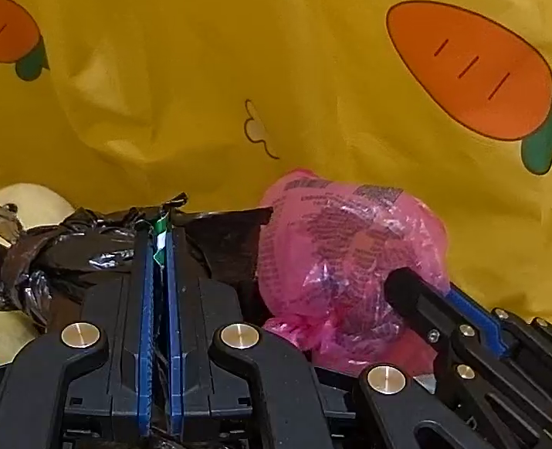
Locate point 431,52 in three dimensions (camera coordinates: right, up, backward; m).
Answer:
(0.111, 0.110, -0.296)

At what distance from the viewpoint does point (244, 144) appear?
1.523 ft

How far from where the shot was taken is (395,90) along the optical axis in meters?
0.336

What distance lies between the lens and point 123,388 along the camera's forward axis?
74 millimetres

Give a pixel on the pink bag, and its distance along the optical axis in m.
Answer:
(344, 263), 0.196 m

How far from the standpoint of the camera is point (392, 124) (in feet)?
1.189

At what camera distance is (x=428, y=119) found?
0.333m

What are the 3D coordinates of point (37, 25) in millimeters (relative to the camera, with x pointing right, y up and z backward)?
(-239, 199, -402)

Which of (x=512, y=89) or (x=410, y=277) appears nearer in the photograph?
(x=410, y=277)

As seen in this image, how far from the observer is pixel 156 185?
49.6 centimetres

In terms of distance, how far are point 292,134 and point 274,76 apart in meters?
0.052

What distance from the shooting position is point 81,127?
454 mm

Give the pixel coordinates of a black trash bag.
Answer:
(59, 263)

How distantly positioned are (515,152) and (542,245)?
3.61 inches

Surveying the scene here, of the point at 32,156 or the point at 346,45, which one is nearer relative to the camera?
the point at 346,45

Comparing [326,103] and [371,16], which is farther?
[326,103]

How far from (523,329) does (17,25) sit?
489 mm

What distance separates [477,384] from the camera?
5.32 inches

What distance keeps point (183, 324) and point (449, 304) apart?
0.420 feet
